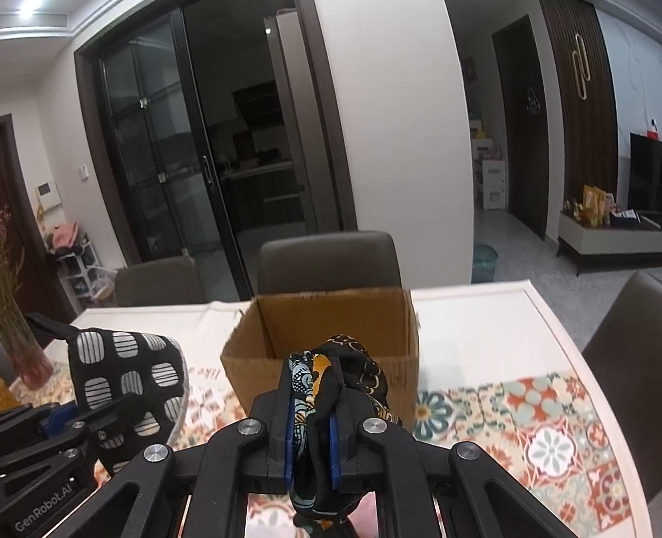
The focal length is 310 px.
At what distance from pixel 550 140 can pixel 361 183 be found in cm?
194.6

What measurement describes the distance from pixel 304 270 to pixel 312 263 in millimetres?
29

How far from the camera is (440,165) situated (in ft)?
4.246

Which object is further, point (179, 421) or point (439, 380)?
point (439, 380)

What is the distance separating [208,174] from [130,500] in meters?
1.697

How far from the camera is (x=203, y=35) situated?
224.3 centimetres

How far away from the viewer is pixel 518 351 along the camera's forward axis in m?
0.454

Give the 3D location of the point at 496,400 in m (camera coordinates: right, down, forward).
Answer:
(0.249, 0.189, 0.376)

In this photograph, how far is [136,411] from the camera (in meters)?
0.128

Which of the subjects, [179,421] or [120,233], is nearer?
[179,421]

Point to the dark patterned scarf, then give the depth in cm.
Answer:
(329, 391), 9.5 cm

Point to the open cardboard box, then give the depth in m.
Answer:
(329, 327), 0.460 m

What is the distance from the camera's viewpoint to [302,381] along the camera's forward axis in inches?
4.08

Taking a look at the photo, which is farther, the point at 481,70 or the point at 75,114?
the point at 481,70

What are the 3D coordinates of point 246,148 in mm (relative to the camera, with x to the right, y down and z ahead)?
(-1026, -1517, 3508)

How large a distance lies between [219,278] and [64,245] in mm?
1162

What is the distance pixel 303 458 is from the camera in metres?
0.084

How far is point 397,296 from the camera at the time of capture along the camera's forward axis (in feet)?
1.386

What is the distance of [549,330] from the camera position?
47.7cm
